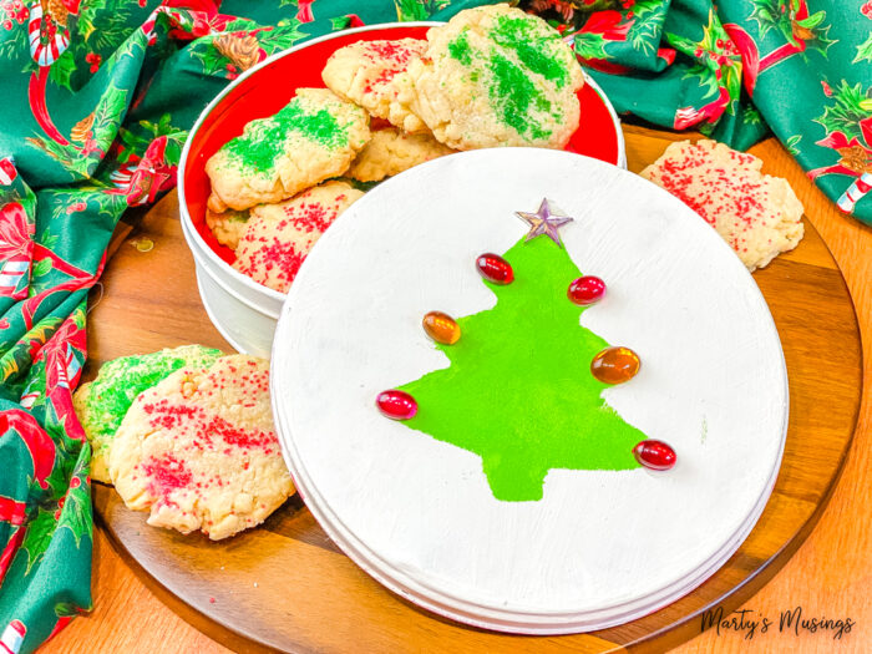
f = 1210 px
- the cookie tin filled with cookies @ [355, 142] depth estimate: 521 millimetres
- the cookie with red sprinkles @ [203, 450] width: 78 millimetres
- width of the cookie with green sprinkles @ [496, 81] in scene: 74 millimetres
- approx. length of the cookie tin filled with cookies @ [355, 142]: 186 millimetres
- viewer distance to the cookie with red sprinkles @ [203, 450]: 469 millimetres
